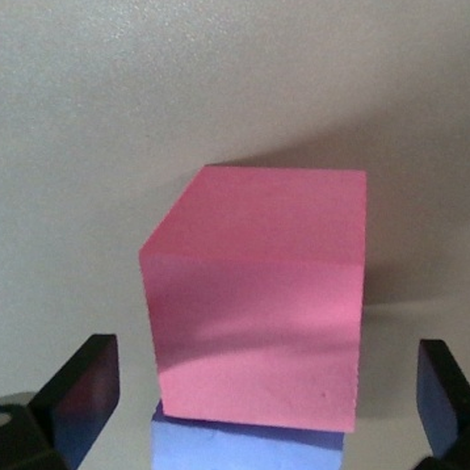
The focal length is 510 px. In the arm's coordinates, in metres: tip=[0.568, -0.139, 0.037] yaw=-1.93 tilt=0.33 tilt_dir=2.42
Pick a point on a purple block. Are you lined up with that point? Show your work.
Purple block: at (251, 454)
Where the gripper would land: (268, 364)
Gap right in the picture ≈ -0.005 m
Gap up in the picture ≈ -0.024 m
Picture right, in the arm's axes = (cos(yaw), sin(yaw)) = (cos(-1.93), sin(-1.93)) = (-0.352, -0.936)
Picture up, in the arm's axes = (-sin(yaw), cos(yaw)) = (0.936, -0.352)
Move = gap right × picture right + gap up × picture up = -0.005 × (-0.352, -0.936) + (-0.024) × (0.936, -0.352) = (-0.021, 0.013) m
Goal = tip + move = (0.568, -0.139) + (-0.021, 0.013) = (0.547, -0.126) m
Length of the move = √((-0.021)² + 0.013²) = 0.025 m
Lined up (within 0.02 m)? 0.025 ≥ 0.02, so no
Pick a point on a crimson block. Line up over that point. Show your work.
Crimson block: at (259, 299)
Where the gripper would land: (268, 364)
Gap right in the picture ≈ 0.002 m
Gap up in the picture ≈ 0.038 m
Picture right, in the arm's axes = (cos(yaw), sin(yaw)) = (cos(-1.93), sin(-1.93)) = (-0.352, -0.936)
Picture up, in the arm's axes = (-sin(yaw), cos(yaw)) = (0.936, -0.352)
Move = gap right × picture right + gap up × picture up = 0.002 × (-0.352, -0.936) + 0.038 × (0.936, -0.352) = (0.035, -0.015) m
Goal = tip + move = (0.568, -0.139) + (0.035, -0.015) = (0.603, -0.154) m
Length of the move = √(0.035² + (-0.015)²) = 0.038 m
Lined up before the move (within 0.02 m)? 0.038 ≥ 0.02, so no
